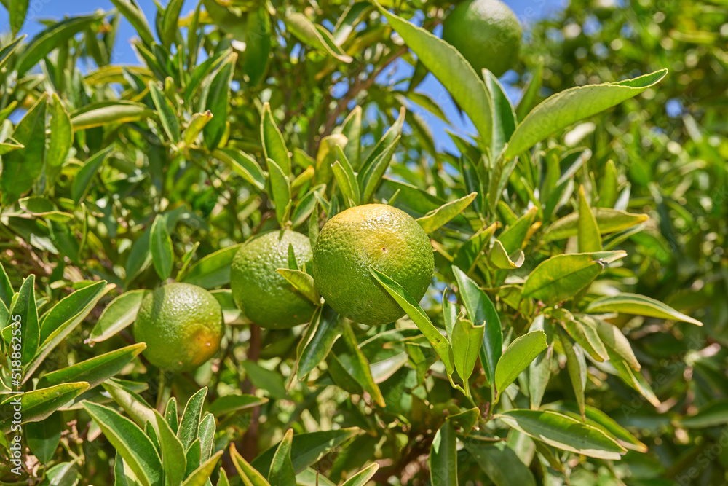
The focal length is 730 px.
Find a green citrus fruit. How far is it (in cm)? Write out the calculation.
Position in the image: (377, 251)
Edge pixels: (326, 300), (418, 223)
Apparent size = √((418 − 326)² + (300 − 223)²) = 120 px
Real size ≈ 6.0 cm
Distance = focal length × real size ÷ apparent size = 730 × 6.0 ÷ 120 = 36.5 cm
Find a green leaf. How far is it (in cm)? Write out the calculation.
Position in the image: (574, 108)
Edge pixels: (508, 140), (665, 69)
Apparent size = √((665 − 508)² + (140 − 69)²) = 172 px
Real size ≈ 9.5 cm
Distance = focal length × real size ÷ apparent size = 730 × 9.5 ÷ 172 = 40.3 cm
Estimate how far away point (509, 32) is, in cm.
49.6
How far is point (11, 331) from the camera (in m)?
0.374
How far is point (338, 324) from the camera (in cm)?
40.0
